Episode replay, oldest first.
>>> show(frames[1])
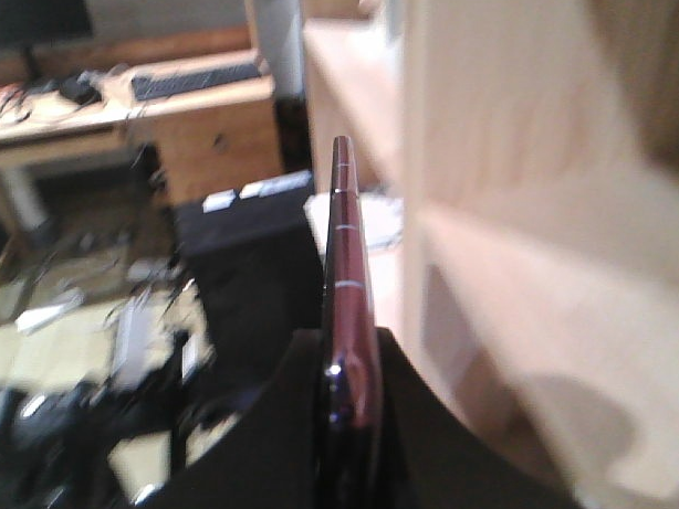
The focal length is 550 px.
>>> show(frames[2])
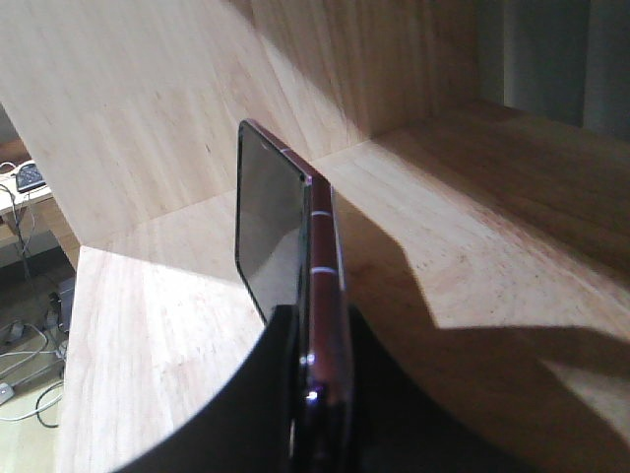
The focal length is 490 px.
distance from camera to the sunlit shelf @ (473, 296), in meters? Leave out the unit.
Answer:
0.235
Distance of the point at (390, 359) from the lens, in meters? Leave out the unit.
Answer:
0.089
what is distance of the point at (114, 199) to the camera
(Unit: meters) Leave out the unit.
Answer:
0.335
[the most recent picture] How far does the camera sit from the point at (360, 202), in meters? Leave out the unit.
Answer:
0.324
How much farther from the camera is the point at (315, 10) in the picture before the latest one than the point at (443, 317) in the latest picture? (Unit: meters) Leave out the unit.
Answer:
0.681
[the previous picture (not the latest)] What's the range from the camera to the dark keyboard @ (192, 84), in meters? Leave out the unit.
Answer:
1.629
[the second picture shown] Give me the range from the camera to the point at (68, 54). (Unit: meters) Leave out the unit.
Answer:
0.314
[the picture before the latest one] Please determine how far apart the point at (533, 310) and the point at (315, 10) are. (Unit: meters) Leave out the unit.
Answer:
0.721
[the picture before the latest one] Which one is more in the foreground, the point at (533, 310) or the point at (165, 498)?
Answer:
point at (165, 498)
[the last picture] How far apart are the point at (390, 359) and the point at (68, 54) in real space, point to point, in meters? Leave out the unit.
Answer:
0.312
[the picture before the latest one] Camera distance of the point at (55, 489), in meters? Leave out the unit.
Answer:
0.448
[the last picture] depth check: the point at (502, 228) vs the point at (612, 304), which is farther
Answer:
point at (502, 228)
